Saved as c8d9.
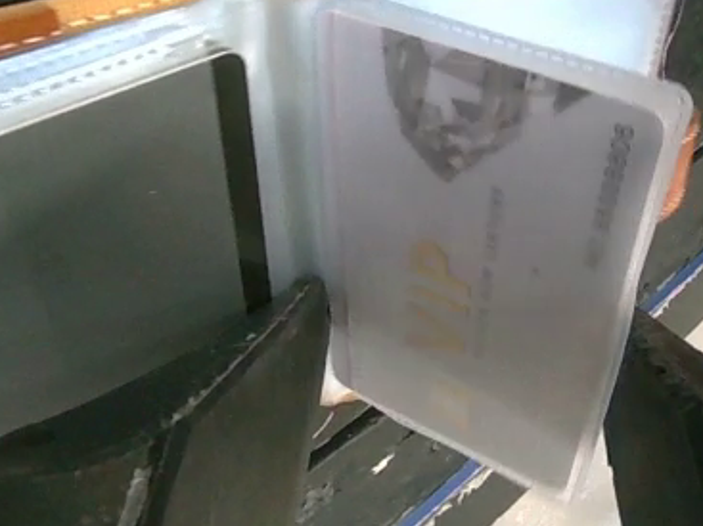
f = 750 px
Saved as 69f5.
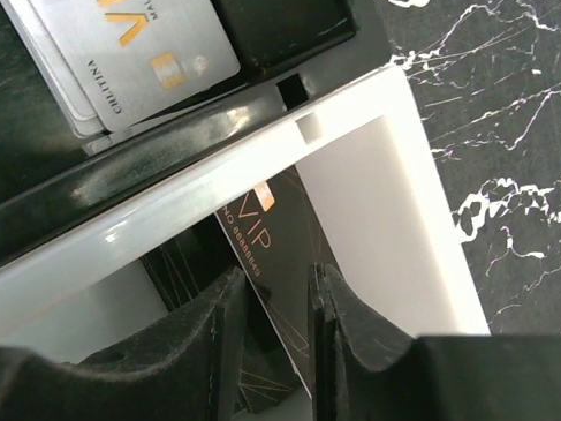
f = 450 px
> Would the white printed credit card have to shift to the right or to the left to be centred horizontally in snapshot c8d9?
left
